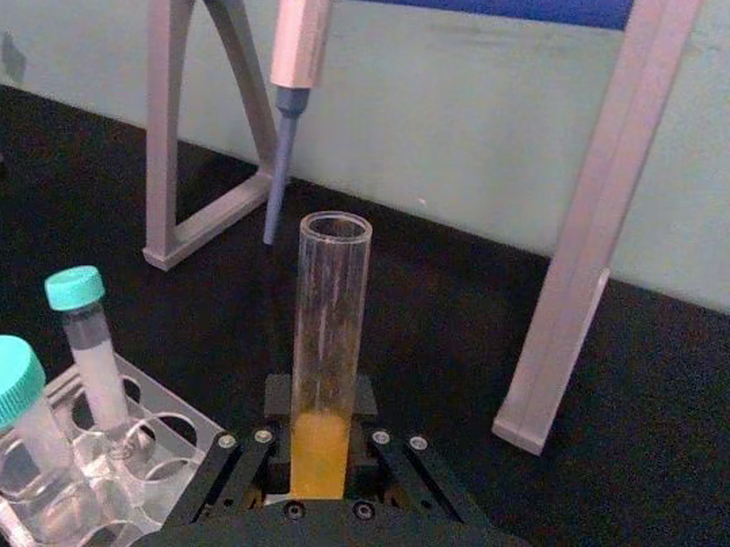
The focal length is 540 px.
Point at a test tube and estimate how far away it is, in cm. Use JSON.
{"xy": [313, 405], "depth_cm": 13.3}
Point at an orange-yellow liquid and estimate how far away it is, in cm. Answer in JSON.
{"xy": [318, 435], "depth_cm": 13.6}
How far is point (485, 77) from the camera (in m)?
0.379
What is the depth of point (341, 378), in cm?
13.1
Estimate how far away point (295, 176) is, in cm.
53.1
